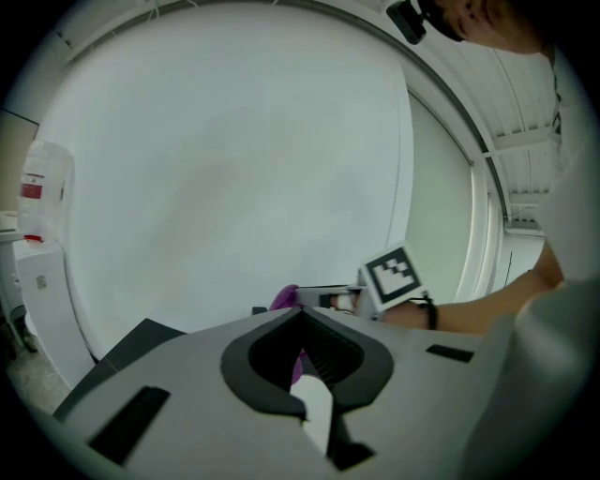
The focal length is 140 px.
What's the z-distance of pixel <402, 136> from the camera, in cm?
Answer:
around 46.7 cm
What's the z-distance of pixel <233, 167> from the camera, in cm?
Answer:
around 35.0 cm
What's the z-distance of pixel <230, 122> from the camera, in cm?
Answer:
around 33.1 cm
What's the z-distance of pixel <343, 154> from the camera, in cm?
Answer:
around 41.4 cm
